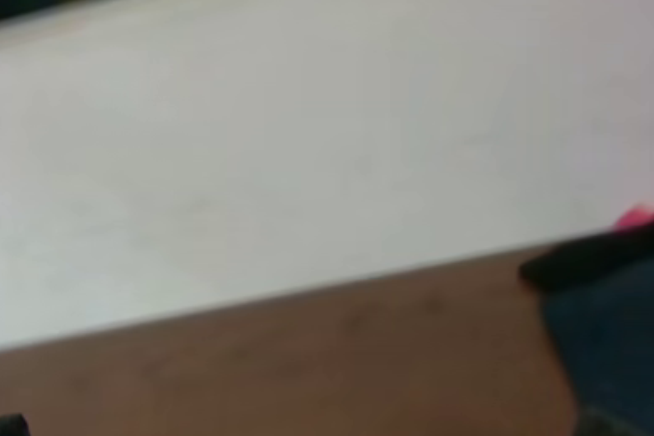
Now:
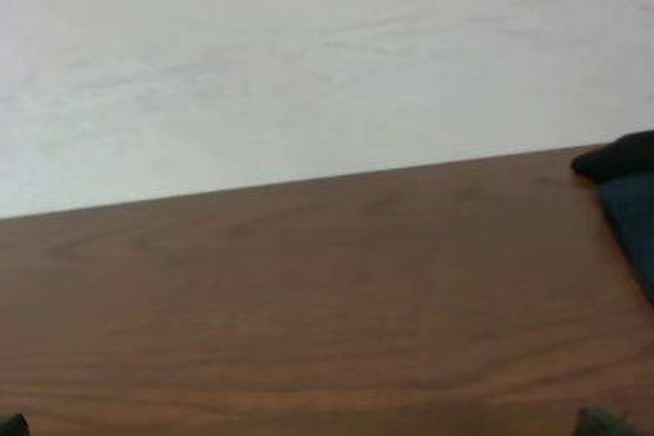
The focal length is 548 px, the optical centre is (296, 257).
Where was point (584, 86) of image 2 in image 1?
[522, 201]
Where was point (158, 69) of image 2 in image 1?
[153, 214]
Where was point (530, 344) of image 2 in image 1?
out of view
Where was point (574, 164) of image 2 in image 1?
[520, 270]
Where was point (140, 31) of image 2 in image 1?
[135, 185]
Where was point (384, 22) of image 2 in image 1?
[347, 165]
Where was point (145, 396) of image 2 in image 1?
out of view
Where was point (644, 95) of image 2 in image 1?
[573, 204]
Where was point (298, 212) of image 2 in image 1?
[287, 331]
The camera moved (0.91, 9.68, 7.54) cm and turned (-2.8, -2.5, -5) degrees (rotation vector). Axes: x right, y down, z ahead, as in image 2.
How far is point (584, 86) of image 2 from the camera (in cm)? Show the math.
Match in image 1: (522, 201)
Lens distortion: small
Without the rotation = (522, 201) rotated by (2.8, 2.5, 5) degrees = (557, 194)
Shift in y = 194 - 86 = 108 px
Pixels from centre = 194 - 257 = -63 px
Depth = (focal length * move down - pixels from centre * move ahead) / shift = (548 * 9.68 - (-63) * 7.54) / 108 = (5304.64 - (-475.02)) / 108 = 5779.66 / 108 = 53.5 cm
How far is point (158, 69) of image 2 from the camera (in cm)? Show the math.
Match in image 1: (153, 214)
Lens distortion: small
Without the rotation = (153, 214) rotated by (2.8, 2.5, 5) degrees = (183, 176)
Shift in y = 176 - 69 = 107 px
Pixels from centre = 176 - 257 = -81 px
Depth = (focal length * move down - pixels from centre * move ahead) / shift = (548 * 9.68 - (-81) * 7.54) / 107 = (5304.64 - (-610.74)) / 107 = 5915.38 / 107 = 55.3 cm
